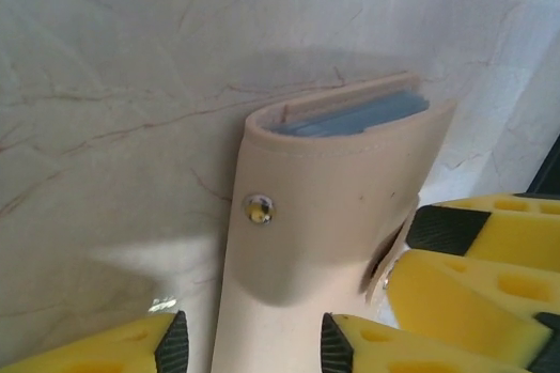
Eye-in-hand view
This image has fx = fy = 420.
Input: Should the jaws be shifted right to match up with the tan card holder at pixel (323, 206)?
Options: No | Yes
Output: Yes
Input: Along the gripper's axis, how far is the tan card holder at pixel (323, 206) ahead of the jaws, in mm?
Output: 5 millimeters
